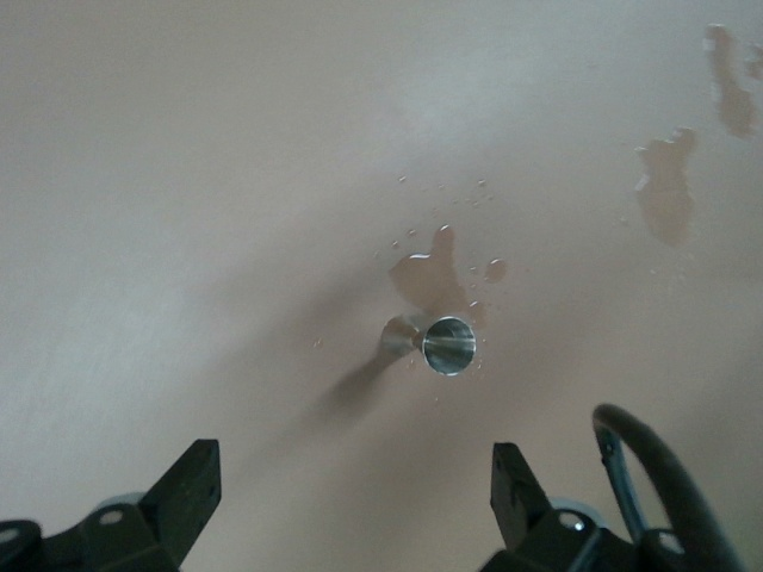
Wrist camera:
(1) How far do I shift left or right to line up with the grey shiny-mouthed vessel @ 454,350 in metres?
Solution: 0.069 to the right
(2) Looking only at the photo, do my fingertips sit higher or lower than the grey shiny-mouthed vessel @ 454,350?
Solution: lower
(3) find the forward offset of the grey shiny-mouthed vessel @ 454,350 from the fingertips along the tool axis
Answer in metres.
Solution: 0.230
